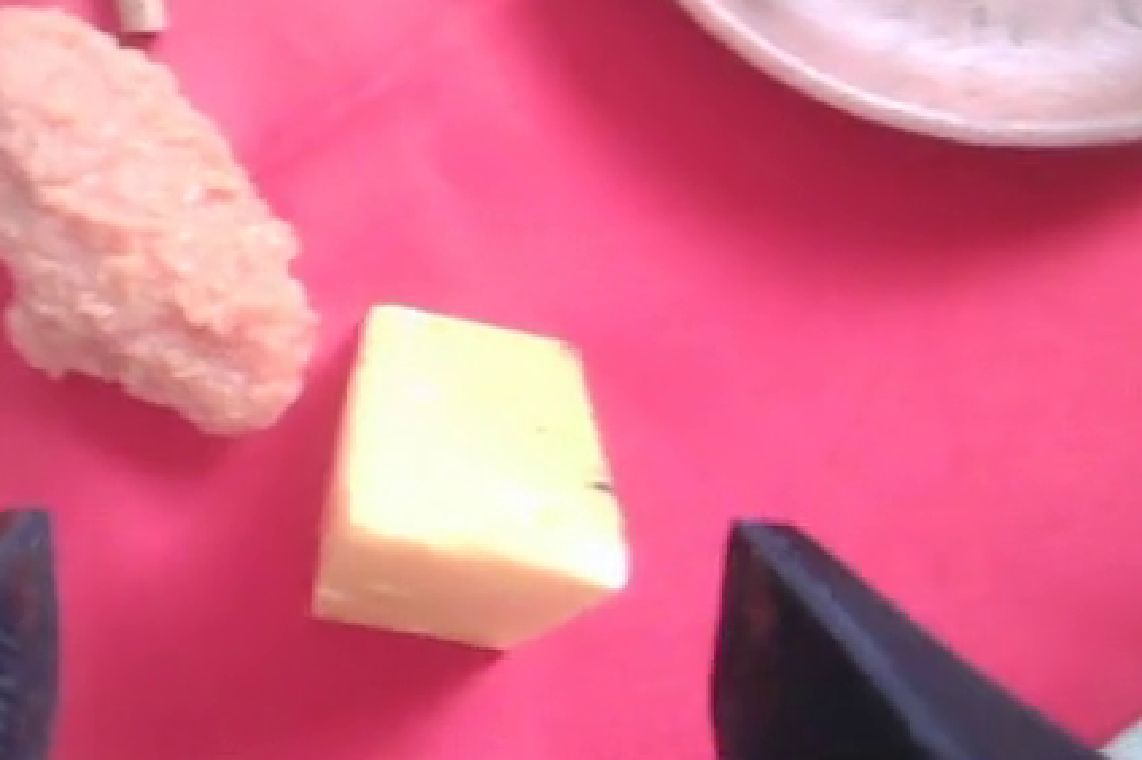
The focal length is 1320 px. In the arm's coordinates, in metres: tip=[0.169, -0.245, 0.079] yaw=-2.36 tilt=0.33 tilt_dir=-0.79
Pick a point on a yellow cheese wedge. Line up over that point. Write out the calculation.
Yellow cheese wedge: at (475, 532)
Where the gripper would land: (402, 526)
Gap right in the image ≈ 0.009 m
Gap up in the image ≈ -0.001 m
Image right, in the arm's axes = (cos(yaw), sin(yaw)) = (cos(-2.36), sin(-2.36)) = (-0.710, -0.704)
Image up, in the arm's axes = (-sin(yaw), cos(yaw)) = (0.704, -0.710)
Move = gap right × image right + gap up × image up = 0.009 × (-0.710, -0.704) + (-0.001) × (0.704, -0.710) = (-0.007, -0.006) m
Goal = tip + move = (0.169, -0.245) + (-0.007, -0.006) = (0.162, -0.251) m
Distance to move = √((-0.007)² + (-0.006)²) = 0.009 m
Lined up before the move (within 0.02 m)? 0.009 < 0.02, so yes
